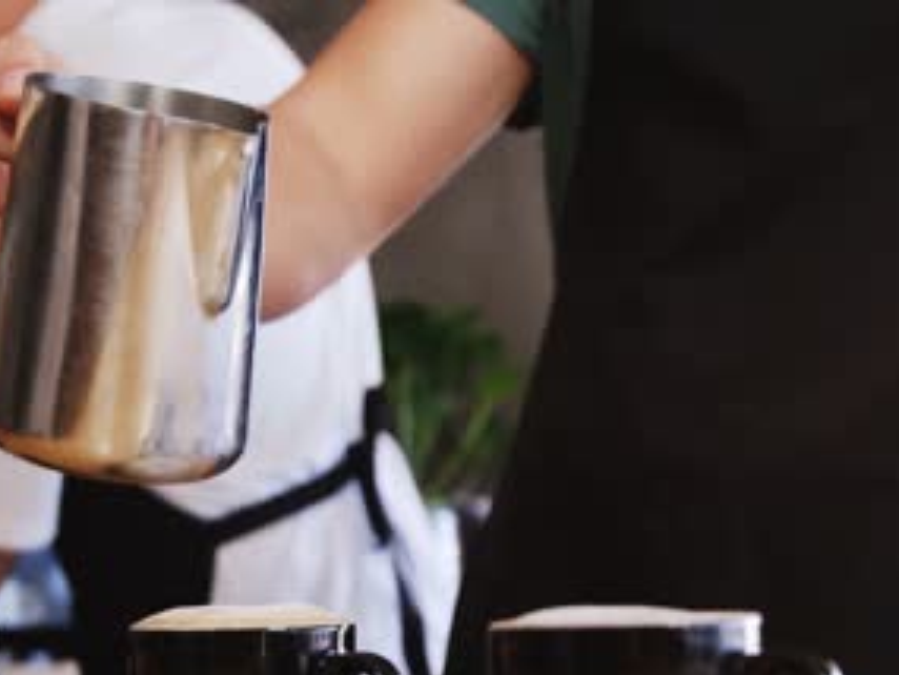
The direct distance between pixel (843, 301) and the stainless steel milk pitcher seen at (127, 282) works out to 2 ft.
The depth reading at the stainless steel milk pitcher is 4 ft.
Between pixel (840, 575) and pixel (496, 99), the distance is 1 ft.
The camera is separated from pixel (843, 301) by 5 ft.
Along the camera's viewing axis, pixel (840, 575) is 5 ft out.
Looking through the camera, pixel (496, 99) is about 6 ft away.
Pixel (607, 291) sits 5 ft from the camera.
